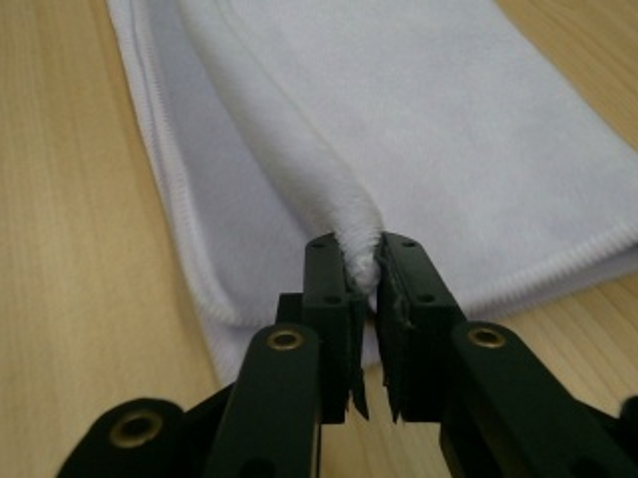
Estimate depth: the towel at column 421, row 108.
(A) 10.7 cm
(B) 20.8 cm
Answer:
(B)
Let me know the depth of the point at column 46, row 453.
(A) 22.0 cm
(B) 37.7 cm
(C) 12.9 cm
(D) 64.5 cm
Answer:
(C)
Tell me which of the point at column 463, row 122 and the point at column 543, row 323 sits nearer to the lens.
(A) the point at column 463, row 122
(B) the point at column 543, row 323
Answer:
(B)
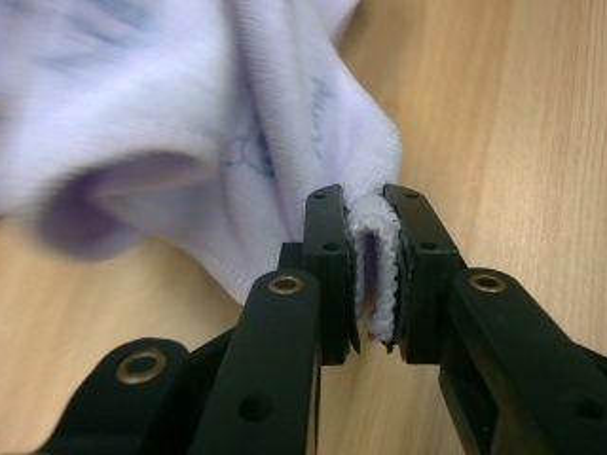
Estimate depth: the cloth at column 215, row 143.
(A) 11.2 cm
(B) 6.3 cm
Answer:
(A)
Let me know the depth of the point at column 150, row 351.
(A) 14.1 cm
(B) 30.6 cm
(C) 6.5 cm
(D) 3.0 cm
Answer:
(C)
